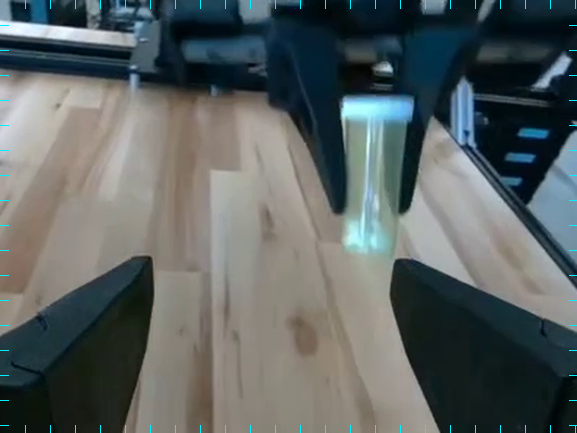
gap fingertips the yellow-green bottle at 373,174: 9.1 cm
